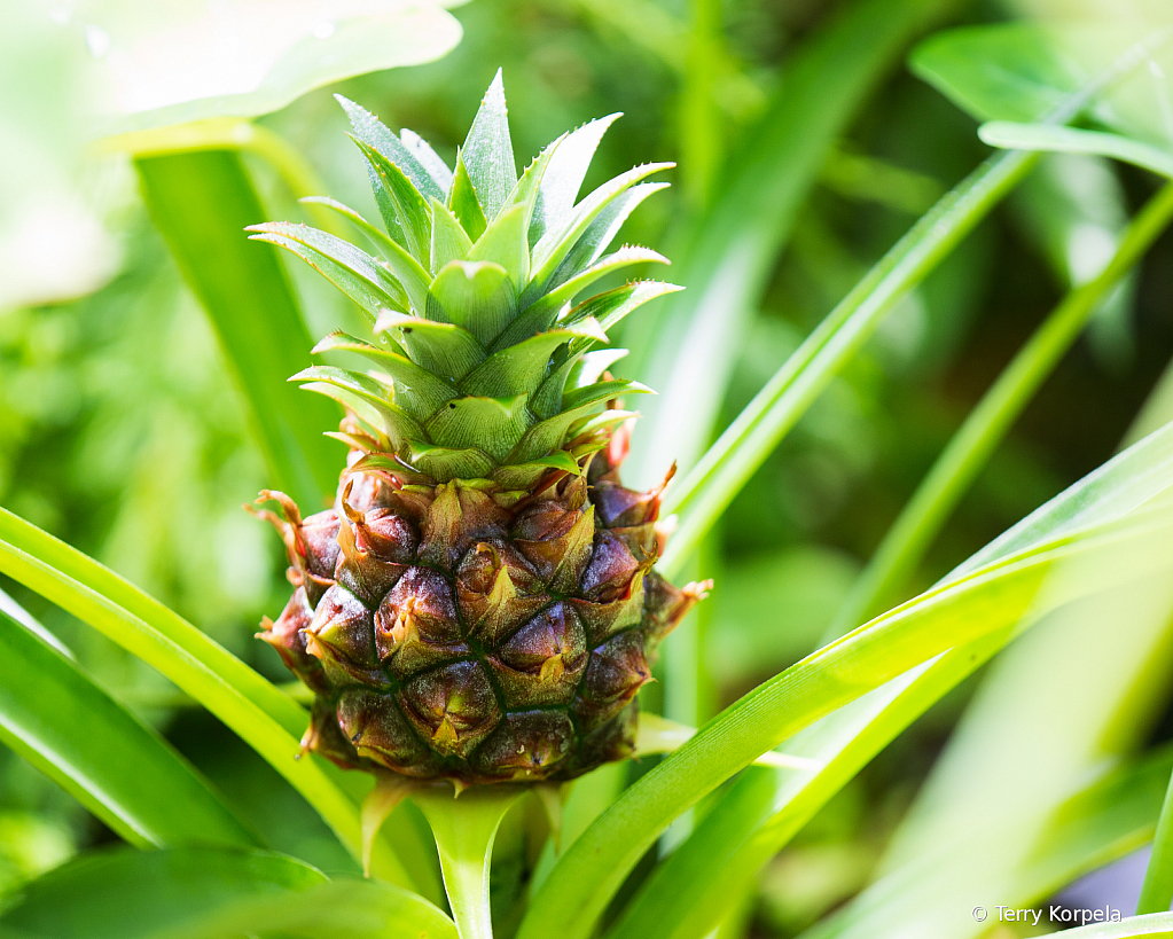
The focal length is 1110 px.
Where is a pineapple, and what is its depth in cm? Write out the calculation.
Pixel: (478, 471)
Opposite edges: (472, 782), (497, 79)
Size in pixels = sqrt((497 - 472)**2 + (782 - 79)**2) = 703 px
Actual size ~ 14.3 cm
Distance = focal length * actual size / size in pixels = 1110 * 14.3 / 703 = 22.6 cm
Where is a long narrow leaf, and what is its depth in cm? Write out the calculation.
Pixel: (244, 308)
Opposite edges: (181, 154), (321, 499)
Size in pixels = sqrt((321 - 181)**2 + (499 - 154)**2) = 372 px
Actual size ~ 10.3 cm
Distance = focal length * actual size / size in pixels = 1110 * 10.3 / 372 = 30.7 cm
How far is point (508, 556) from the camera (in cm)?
22.1
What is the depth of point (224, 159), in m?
0.309
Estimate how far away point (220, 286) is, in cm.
30.5
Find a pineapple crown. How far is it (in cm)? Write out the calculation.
Pixel: (477, 304)
Opposite edges: (467, 476), (499, 71)
Size in pixels = sqrt((499 - 467)**2 + (476 - 71)**2) = 406 px
Actual size ~ 8.3 cm
Distance = focal length * actual size / size in pixels = 1110 * 8.3 / 406 = 22.7 cm
